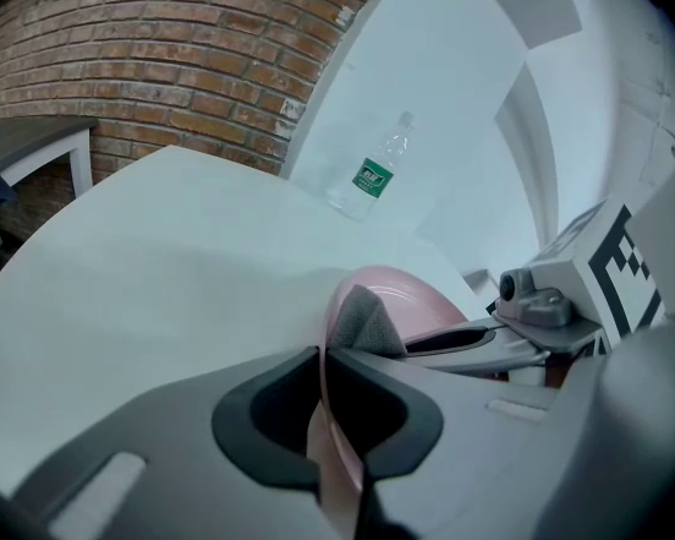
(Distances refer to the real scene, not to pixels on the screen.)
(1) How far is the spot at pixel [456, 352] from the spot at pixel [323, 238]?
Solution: roughly 216 millimetres
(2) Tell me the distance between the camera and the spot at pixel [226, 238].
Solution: roughly 167 millimetres
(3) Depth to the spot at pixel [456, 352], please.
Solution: roughly 88 millimetres
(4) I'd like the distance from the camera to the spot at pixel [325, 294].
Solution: roughly 189 millimetres
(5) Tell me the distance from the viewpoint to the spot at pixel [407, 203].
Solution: roughly 488 millimetres
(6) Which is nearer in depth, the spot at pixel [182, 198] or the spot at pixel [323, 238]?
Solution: the spot at pixel [182, 198]
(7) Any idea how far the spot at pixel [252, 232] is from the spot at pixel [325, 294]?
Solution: roughly 110 millimetres
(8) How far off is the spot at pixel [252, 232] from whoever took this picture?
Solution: roughly 195 millimetres
